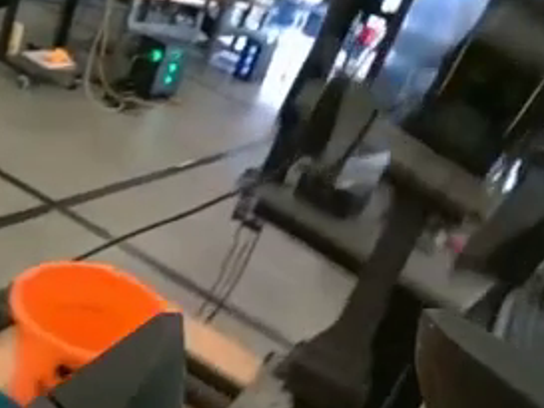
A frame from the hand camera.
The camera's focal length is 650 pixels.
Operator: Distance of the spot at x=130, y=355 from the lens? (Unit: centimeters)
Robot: 8.5 centimeters
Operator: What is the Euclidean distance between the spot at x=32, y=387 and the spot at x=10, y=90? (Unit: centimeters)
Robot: 388.6 centimeters
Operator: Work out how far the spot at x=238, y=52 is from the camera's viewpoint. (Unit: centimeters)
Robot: 588.5 centimeters
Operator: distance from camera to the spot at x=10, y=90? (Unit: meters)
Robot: 4.101 meters
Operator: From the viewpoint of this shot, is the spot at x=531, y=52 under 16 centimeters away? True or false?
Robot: False
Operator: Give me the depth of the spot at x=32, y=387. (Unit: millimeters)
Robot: 617 millimeters
